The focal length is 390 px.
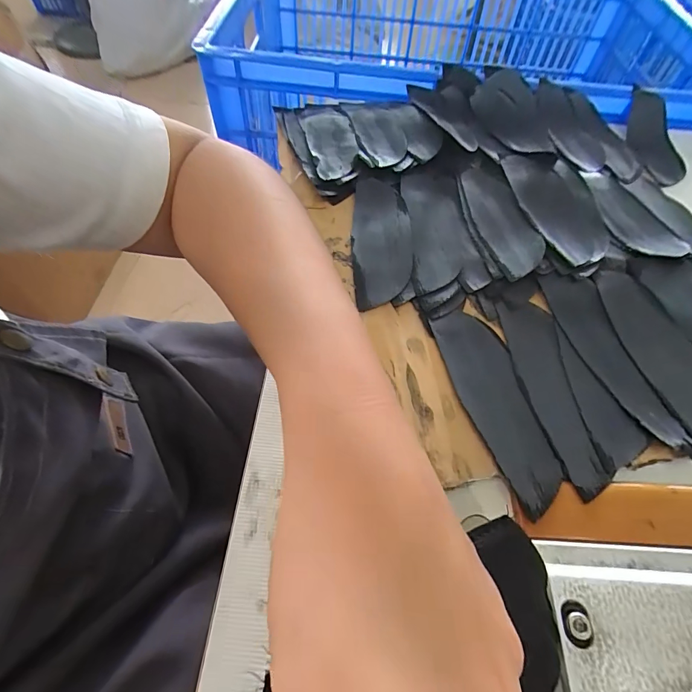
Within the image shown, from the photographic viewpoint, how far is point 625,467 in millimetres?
218

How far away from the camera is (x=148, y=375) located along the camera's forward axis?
0.404 m

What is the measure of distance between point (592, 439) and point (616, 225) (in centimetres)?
20.1

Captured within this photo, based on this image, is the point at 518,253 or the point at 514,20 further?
the point at 514,20

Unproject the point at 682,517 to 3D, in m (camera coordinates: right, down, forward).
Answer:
(0.175, 0.089, 0.201)

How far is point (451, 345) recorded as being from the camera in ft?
0.860

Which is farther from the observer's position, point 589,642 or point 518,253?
point 518,253

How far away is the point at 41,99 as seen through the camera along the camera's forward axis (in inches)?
6.52

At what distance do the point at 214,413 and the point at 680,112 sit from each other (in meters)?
0.627

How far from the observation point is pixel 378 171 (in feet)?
1.145

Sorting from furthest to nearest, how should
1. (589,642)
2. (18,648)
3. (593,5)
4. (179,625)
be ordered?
(593,5) → (179,625) → (18,648) → (589,642)

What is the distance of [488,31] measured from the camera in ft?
2.509

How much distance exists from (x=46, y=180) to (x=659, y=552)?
13.29 inches

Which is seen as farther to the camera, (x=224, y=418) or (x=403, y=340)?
(x=224, y=418)

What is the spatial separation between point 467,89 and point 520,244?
0.733 ft

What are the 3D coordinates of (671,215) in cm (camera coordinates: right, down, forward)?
(28.8, -11.6, 34.2)

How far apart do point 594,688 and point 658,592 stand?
52 millimetres

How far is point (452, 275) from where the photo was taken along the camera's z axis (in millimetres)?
292

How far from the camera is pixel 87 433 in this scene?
0.252 m

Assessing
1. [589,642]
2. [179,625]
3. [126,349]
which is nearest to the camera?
[589,642]

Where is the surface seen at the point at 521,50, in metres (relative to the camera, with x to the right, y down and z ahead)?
(0.374, -0.630, 0.825)

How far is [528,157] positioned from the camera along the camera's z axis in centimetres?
36.2

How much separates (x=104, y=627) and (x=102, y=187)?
31.3cm
